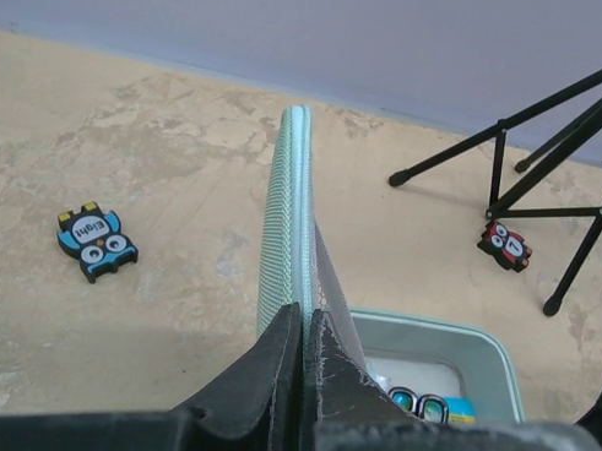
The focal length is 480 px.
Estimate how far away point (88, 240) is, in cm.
43.1
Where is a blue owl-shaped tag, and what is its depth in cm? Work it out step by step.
Pixel: (96, 239)
Opposite edges: (78, 212), (113, 273)
Apparent size = √((113 − 78)² + (273 − 212)²) = 70 px
Real size ≈ 6.5 cm
Distance from the camera = focal length × real size ÷ apparent size = 480 × 6.5 ÷ 70 = 44.6 cm
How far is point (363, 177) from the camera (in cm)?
62.9
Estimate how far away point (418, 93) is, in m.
0.721
